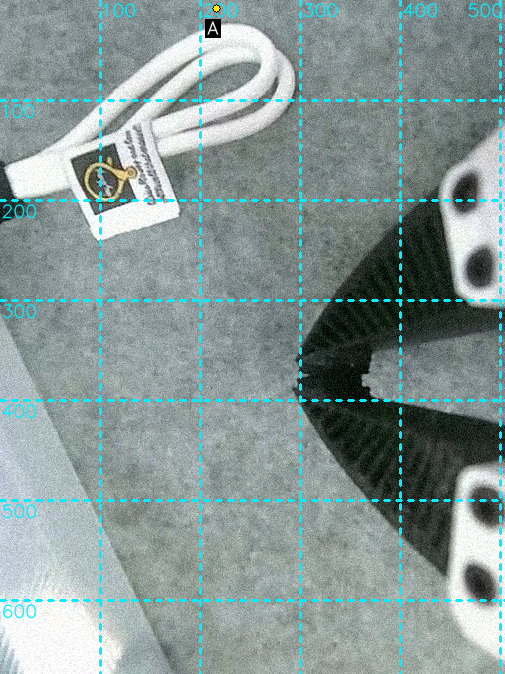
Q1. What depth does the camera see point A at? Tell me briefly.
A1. It's roughly 142 mm from the lens.

